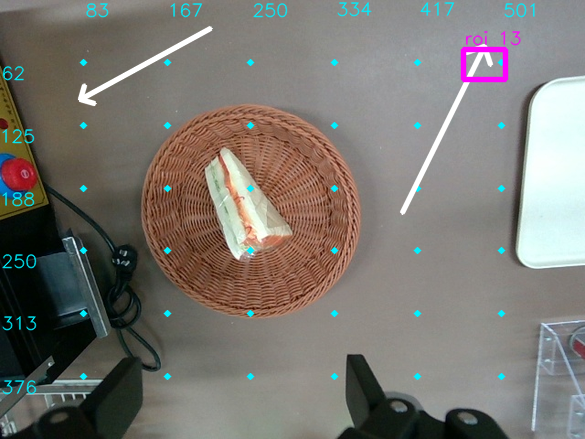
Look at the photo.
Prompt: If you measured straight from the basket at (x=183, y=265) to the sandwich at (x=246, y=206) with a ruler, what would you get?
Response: 15.0cm

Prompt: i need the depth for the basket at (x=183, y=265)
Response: 50.4cm

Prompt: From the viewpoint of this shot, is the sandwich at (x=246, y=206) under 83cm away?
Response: yes

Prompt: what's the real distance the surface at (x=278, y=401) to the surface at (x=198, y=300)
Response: 24.9cm

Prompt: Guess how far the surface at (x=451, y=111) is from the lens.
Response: 48.2cm

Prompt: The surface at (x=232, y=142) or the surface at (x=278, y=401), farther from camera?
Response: the surface at (x=278, y=401)

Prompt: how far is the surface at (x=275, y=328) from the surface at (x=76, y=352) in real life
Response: 28.7cm

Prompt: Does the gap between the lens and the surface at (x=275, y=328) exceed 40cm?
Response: yes

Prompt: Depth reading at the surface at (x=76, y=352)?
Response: 49.6cm

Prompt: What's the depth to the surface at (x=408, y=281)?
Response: 54.5cm

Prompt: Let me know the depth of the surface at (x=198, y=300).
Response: 50.2cm

